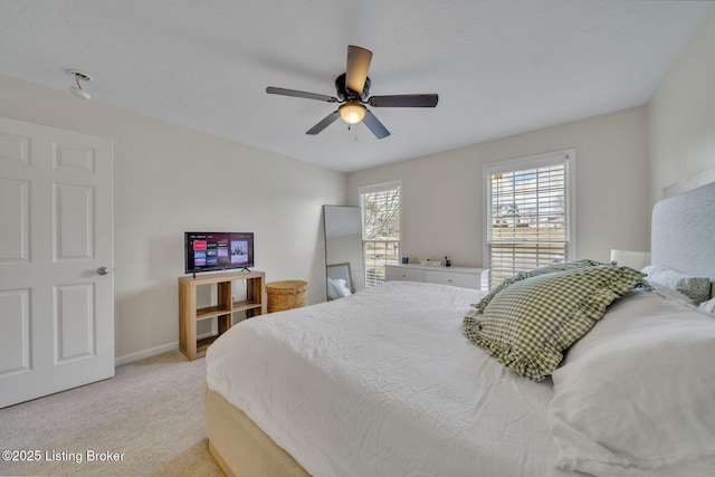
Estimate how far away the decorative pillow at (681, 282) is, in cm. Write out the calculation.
Edge pixels: (644, 278), (710, 293)
Real size ≈ 29.4 cm
Apparent size = √((710 - 644)² + (293 - 278)²) = 68 px
Focal length ≈ 260 px
Depth = focal length × real size / apparent size = 260 × 29.4 / 68 = 112.4 cm
